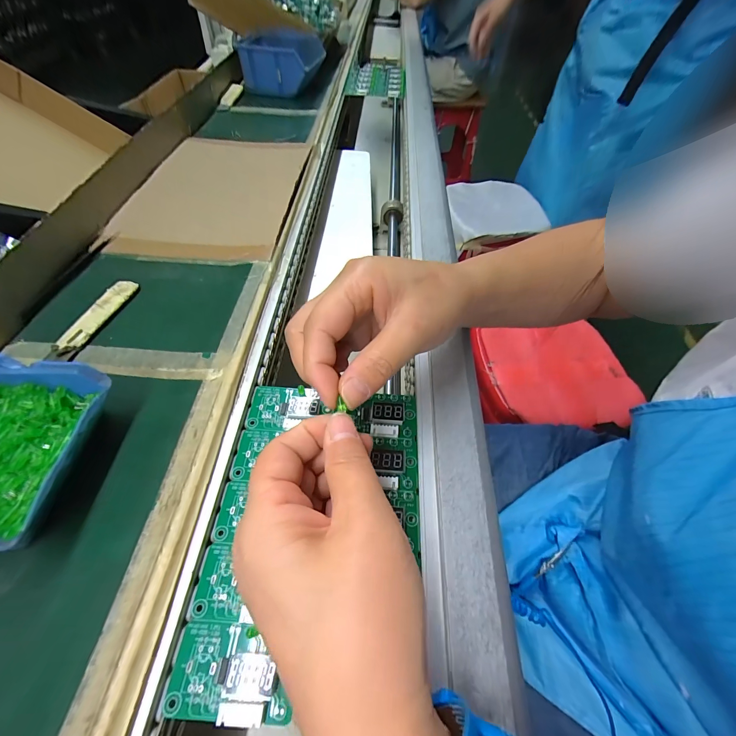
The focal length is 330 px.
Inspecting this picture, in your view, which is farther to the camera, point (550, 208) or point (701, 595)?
point (550, 208)

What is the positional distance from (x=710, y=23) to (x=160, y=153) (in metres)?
0.912

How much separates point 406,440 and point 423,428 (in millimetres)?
15

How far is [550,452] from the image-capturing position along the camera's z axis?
1.284 ft

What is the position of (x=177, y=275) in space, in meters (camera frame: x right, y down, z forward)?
(-0.185, -0.090, 0.318)

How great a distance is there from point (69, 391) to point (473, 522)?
0.878 feet

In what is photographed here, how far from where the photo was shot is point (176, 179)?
52.7 centimetres

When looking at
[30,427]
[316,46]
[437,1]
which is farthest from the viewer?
[437,1]

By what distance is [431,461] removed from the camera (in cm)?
22.0

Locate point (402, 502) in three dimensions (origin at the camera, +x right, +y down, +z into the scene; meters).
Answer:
(0.022, 0.087, 0.211)

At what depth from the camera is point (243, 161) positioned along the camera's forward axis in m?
0.509

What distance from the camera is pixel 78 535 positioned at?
0.193 metres

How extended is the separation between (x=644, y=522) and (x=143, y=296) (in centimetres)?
41.7

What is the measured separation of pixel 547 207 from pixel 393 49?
1315mm

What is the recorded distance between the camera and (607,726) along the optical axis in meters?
0.254

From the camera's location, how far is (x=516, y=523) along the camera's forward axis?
0.344m

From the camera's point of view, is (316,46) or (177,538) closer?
(177,538)

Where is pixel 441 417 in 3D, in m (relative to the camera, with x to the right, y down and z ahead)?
(0.053, 0.036, 0.236)

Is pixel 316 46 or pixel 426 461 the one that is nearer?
pixel 426 461

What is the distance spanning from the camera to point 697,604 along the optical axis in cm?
15.7

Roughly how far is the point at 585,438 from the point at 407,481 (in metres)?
0.310

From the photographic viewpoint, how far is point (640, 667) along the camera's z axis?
242 mm

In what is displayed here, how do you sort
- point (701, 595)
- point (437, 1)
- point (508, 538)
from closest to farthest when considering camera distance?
1. point (701, 595)
2. point (508, 538)
3. point (437, 1)
